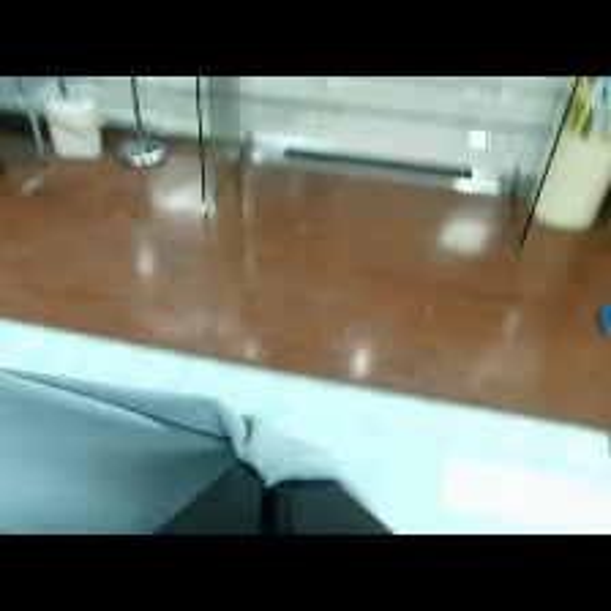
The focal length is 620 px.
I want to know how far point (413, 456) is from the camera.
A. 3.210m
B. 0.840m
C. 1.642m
B
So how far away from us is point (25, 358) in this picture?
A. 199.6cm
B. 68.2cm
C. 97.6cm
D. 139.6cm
C
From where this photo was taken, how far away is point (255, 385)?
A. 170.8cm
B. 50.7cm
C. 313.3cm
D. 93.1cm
D
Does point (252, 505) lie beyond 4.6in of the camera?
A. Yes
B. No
A
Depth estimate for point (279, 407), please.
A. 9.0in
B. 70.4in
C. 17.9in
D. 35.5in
D
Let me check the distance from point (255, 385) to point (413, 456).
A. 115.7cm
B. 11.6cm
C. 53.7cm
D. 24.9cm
D
